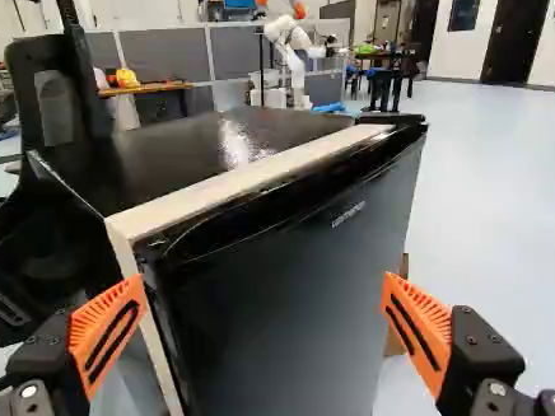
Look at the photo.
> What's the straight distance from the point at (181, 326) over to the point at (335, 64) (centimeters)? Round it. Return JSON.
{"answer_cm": 404}
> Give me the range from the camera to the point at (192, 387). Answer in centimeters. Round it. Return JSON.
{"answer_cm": 25}
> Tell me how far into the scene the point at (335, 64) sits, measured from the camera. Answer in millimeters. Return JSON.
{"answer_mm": 3744}
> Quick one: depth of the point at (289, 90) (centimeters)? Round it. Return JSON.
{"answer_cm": 292}
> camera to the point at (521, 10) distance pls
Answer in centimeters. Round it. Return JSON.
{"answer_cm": 566}
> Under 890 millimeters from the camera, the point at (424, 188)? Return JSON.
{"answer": false}
